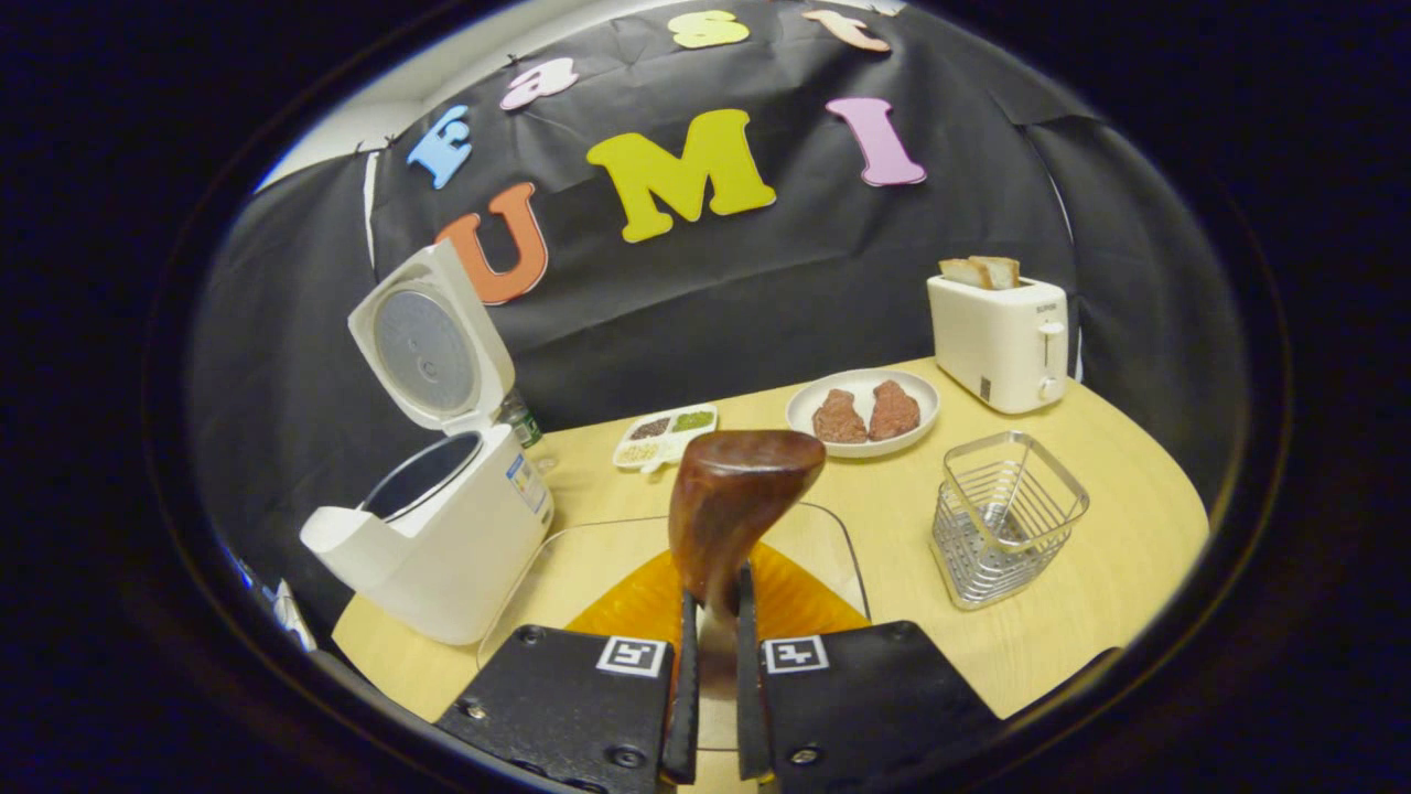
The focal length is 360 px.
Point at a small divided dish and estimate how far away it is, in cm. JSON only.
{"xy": [665, 436], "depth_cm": 56.9}
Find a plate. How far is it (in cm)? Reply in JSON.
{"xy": [864, 403], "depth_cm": 49.1}
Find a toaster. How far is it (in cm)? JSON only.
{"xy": [1001, 325], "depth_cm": 28.8}
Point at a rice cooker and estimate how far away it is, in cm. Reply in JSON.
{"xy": [441, 540], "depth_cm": 20.9}
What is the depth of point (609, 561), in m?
0.328
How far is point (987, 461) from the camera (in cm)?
29.4
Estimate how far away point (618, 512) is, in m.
0.416
